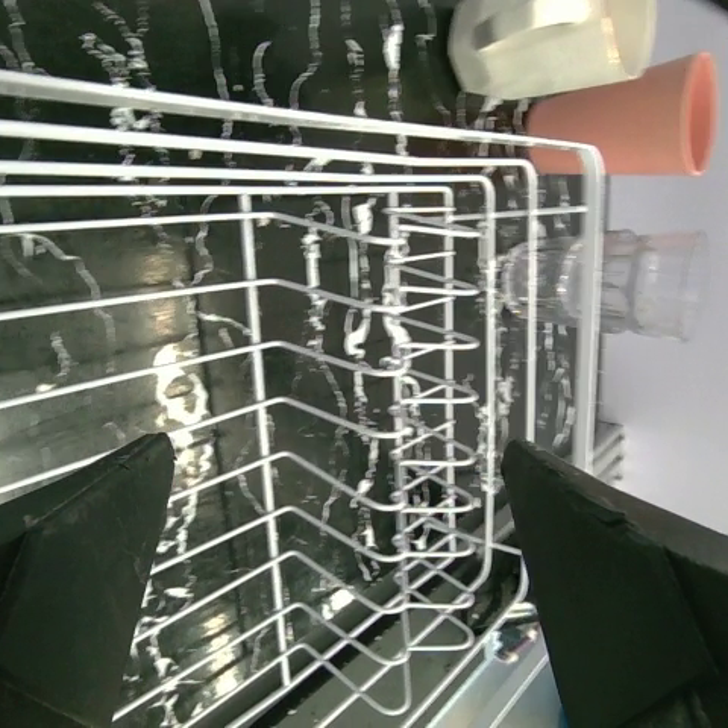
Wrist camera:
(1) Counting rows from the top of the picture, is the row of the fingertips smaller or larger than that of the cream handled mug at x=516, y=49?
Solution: larger
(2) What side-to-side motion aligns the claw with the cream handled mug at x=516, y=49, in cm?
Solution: right: 10.6 centimeters
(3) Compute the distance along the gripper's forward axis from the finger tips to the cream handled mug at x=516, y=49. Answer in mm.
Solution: 310 millimeters
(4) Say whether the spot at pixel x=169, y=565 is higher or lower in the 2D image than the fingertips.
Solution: lower
